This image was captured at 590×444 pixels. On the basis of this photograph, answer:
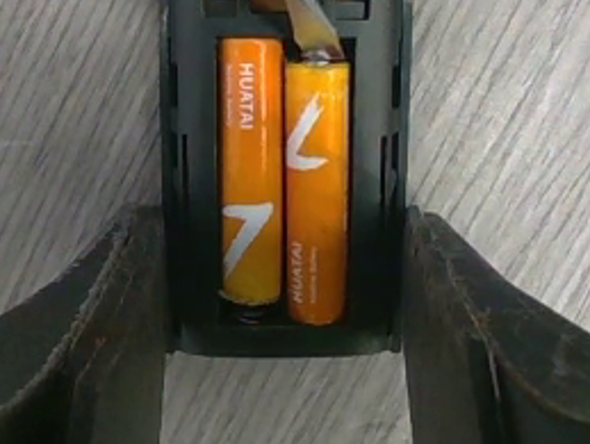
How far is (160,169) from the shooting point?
152 millimetres

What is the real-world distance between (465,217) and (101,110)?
0.213 feet

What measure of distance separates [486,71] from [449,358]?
0.07 m

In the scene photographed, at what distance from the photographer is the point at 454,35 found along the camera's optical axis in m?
0.15

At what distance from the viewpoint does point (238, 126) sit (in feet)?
0.45

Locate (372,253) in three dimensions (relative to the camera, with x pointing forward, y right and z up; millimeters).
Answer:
(144, 12, -5)

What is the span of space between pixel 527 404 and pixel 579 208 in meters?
0.10

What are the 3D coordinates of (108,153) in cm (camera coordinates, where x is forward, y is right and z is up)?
(15.1, -3.1, 1.2)

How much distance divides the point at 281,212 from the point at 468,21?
0.147 ft

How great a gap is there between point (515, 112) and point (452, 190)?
0.02m

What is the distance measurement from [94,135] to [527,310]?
0.08m

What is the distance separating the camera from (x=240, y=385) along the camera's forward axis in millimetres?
163

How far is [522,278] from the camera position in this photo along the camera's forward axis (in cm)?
15.9

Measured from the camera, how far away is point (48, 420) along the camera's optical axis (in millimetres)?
71

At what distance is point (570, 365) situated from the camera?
83 millimetres

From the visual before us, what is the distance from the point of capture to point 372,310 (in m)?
0.15

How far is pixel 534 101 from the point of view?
15.0 centimetres

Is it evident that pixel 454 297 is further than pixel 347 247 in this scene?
No

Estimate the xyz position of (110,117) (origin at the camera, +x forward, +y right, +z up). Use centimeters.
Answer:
(14.9, -3.1, 1.8)
